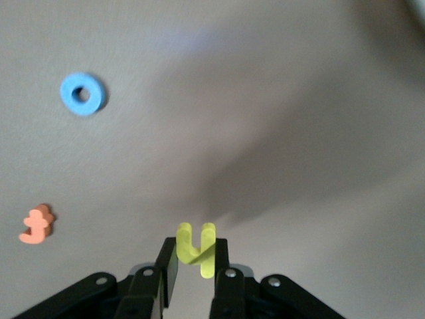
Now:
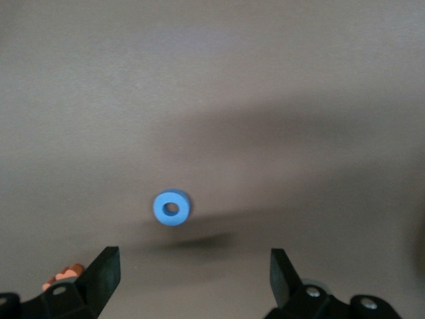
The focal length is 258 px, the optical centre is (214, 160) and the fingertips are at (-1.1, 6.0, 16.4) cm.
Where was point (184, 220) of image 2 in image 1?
[95, 110]
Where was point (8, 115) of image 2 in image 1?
out of view
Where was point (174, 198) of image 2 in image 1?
[85, 81]
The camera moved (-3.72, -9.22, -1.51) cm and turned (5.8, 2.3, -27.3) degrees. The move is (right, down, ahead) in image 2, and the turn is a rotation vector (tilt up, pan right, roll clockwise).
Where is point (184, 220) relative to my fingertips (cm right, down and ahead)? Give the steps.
Same point in image 1: (95, 110)
Lens distortion: small
Corrected for the turn = (95, 110) rotated by (-5.8, -2.3, 27.3) degrees = (116, 84)
Shift in y = 84 - 220 = -136 px
Pixels from centre = 84 - 160 = -76 px
Depth = (focal length * move down - pixels from centre * move ahead) / shift = (258 * (-9.22) - (-76) * (-1.51)) / (-136) = (-2378.76 - 114.76) / (-136) = -2493.52 / (-136) = 18.3 cm
Right of the camera = (x - centre x) * depth / focal length = (184 - 214) * 18.3 / 258 = -2.1 cm
Down from the camera = (y - centre y) * depth / focal length = (220 - 160) * 18.3 / 258 = 4.3 cm
From the fingertips = (right, down, depth) - fingertips = (-2.1, 4.3, 18.3) - (-1.1, 6.0, 16.4) = (-1.0, -1.7, 1.9) cm
Between the fingers? no
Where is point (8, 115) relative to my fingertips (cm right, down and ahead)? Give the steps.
Same point in image 1: out of view, so can't triangulate
Depth ≈ 17.6 cm
Right of the camera ≈ -14.2 cm
Down from the camera ≈ -3.1 cm
From the fingertips = (right, down, depth) - fingertips = (-14.2, -3.1, 17.6) - (-1.1, 6.0, 16.4) = (-13.1, -9.1, 1.2) cm
Between the fingers? no
